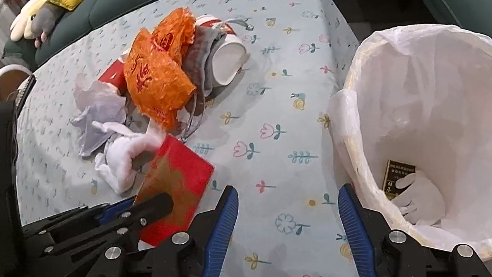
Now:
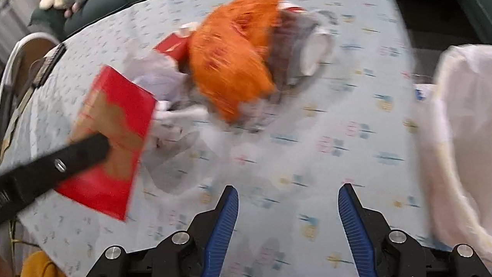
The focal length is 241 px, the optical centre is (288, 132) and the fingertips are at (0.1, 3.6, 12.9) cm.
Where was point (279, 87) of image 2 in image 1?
[197, 99]
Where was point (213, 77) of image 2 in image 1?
[144, 96]
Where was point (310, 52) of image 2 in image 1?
[220, 63]
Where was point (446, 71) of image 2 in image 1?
[362, 59]
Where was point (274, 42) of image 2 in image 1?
[190, 58]
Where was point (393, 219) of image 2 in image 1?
[310, 218]
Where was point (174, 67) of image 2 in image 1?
[115, 93]
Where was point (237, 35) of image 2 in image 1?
[160, 55]
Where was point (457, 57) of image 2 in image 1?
[378, 42]
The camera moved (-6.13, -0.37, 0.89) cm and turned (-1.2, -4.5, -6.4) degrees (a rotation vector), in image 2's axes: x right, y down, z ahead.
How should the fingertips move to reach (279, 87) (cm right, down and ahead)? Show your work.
Match in image 1: (197, 99)
Lens distortion: too large to triangulate
Depth by eye ≈ 22.6 cm
Right of the camera = (x - centre x) × depth / focal length = (279 - 288) × 22.6 / 241 = -0.8 cm
Down from the camera = (y - centre y) × depth / focal length = (87 - 132) × 22.6 / 241 = -4.2 cm
Offset = (right, down, depth) - fingertips = (-0.8, -4.2, 22.6) - (0.1, 3.6, 12.9) = (-0.9, -7.8, 9.7) cm
Between the fingers? no
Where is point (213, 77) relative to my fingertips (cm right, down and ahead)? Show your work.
Match in image 1: (144, 96)
Lens distortion: too large to triangulate
Depth by eye ≈ 21.8 cm
Right of the camera ≈ -7.1 cm
Down from the camera ≈ -5.3 cm
Offset = (right, down, depth) - fingertips = (-7.1, -5.3, 21.8) - (0.1, 3.6, 12.9) = (-7.2, -8.9, 8.9) cm
Between the fingers? no
